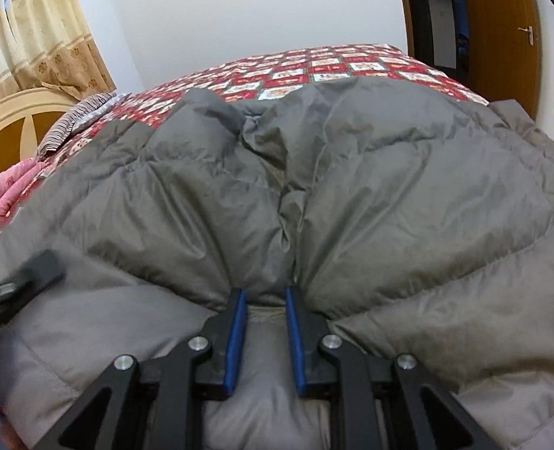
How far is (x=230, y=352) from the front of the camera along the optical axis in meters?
0.07

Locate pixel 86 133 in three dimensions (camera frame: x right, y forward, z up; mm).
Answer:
(-816, 780, 408)

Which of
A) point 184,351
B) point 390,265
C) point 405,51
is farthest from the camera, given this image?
point 405,51

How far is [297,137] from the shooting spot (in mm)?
135

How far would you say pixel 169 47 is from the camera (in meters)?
1.63

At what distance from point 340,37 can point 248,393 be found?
7.130 feet

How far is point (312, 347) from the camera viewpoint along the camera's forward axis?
0.07 meters

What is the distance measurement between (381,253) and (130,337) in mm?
109

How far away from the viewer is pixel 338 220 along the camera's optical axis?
10.6 centimetres

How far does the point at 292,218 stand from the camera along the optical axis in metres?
0.12

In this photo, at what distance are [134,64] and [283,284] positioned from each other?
263.0cm

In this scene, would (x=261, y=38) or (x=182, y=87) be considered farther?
(x=261, y=38)

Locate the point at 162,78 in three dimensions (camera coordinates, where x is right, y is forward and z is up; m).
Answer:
(-1.046, 1.844, 1.392)

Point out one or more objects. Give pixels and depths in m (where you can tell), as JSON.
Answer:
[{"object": "large grey puffer jacket", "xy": [372, 186], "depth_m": 0.108}, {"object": "brown door", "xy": [501, 29]}, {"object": "red patterned quilt", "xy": [311, 69], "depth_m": 0.508}, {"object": "striped pillow", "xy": [73, 121], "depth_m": 0.933}]

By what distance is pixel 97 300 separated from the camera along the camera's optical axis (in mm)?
95

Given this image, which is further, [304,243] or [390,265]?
[304,243]

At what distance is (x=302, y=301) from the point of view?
0.10 m

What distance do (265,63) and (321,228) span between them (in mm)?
866
